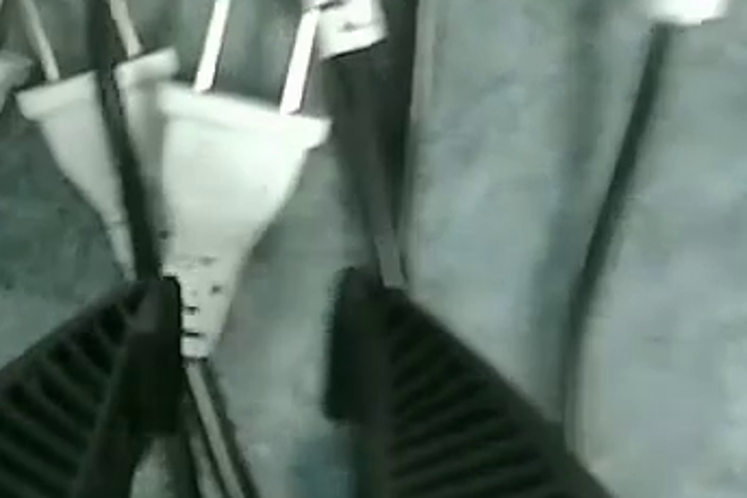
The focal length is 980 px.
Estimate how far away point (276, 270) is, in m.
0.15
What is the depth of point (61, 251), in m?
0.16
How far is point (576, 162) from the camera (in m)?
0.14
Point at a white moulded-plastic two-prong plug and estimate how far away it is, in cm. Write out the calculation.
Position in the image: (235, 151)
Edges: (161, 176), (300, 172)
Span in pixels = √((300 - 161)² + (176 - 172)²) = 139 px
Actual span ≈ 2.1 cm
Distance from the camera = focal length · actual span / span in pixels = 980 · 2.1 / 139 = 14.8 cm
